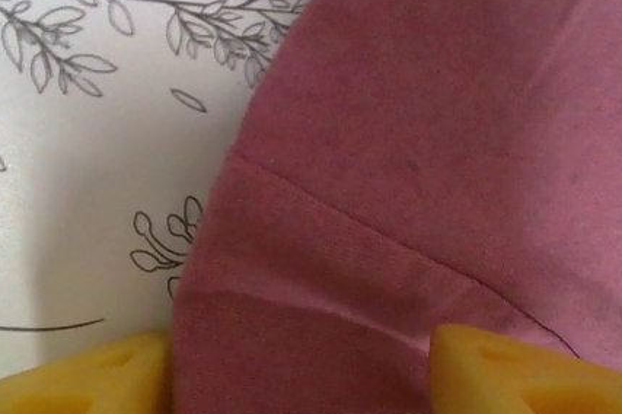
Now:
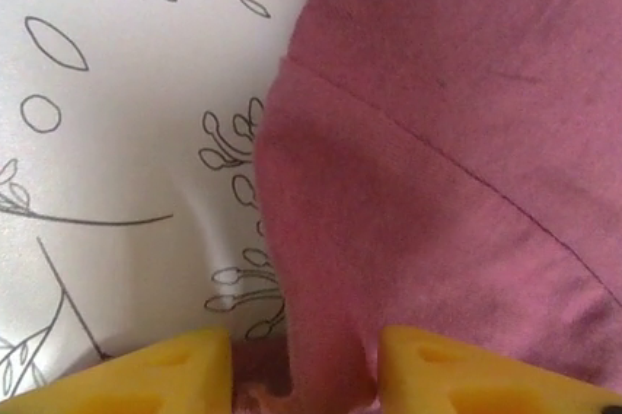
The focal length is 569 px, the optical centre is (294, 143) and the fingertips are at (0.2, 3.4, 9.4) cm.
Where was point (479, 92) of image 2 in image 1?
[455, 173]
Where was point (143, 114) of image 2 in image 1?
[68, 215]
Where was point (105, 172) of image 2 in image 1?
[27, 276]
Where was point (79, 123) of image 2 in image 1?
out of view
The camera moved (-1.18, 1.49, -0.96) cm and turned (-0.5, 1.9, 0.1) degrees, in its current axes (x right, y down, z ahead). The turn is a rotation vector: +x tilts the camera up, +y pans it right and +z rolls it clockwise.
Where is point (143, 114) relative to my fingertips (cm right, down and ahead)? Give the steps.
Match in image 1: (68, 215)
Lens distortion: small
Corrected for the turn = (68, 215) rotated by (0.5, -1.9, -0.1) degrees = (46, 211)
Disparity in x = 46 - 143 = -97 px
Pixels from centre = 46 - 294 = -248 px
Depth = (focal length · move right - pixels from centre · move ahead) / disparity = (569 · (-1.18) - (-248) · (-0.96)) / (-97) = (-671.42 - 238.08) / (-97) = -909.5 / (-97) = 9.4 cm
Right of the camera = (x - centre x) · depth / focal length = (143 - 294) · 9.4 / 569 = -2.5 cm
Down from the camera = (y - centre y) · depth / focal length = (114 - 143) · 9.4 / 569 = -0.5 cm
Offset = (right, down, depth) - fingertips = (-2.5, -0.5, 9.4) - (0.2, 3.4, 9.4) = (-2.7, -3.9, 0.0) cm
Between the fingers? no
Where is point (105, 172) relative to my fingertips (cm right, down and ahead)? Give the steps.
Match in image 1: (27, 276)
Lens distortion: small
Corrected for the turn = (27, 276) rotated by (0.5, -1.9, -0.1) degrees = (4, 273)
Disparity in x = 4 - 105 = -101 px
Pixels from centre = 4 - 294 = -290 px
Depth = (focal length · move right - pixels from centre · move ahead) / disparity = (569 · (-1.18) - (-290) · (-0.96)) / (-101) = (-671.42 - 278.4) / (-101) = -949.82 / (-101) = 9.4 cm
Right of the camera = (x - centre x) · depth / focal length = (105 - 294) · 9.4 / 569 = -3.1 cm
Down from the camera = (y - centre y) · depth / focal length = (172 - 143) · 9.4 / 569 = 0.5 cm
Offset = (right, down, depth) - fingertips = (-3.1, 0.5, 9.4) - (0.2, 3.4, 9.4) = (-3.3, -2.9, 0.0) cm
Between the fingers? no
